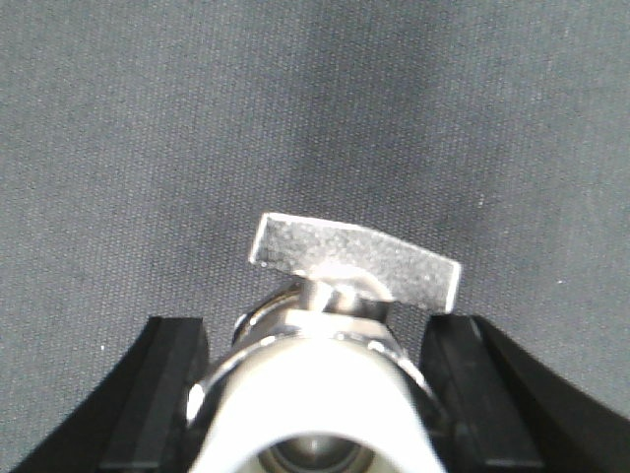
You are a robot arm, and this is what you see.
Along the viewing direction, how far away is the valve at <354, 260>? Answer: 10.2 centimetres
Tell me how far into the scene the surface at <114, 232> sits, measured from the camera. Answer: 21.5 centimetres
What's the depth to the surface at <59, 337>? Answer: 21.4 centimetres
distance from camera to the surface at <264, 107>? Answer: 21.4 centimetres
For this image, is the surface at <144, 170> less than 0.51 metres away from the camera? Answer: yes
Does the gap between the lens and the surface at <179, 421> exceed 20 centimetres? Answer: no
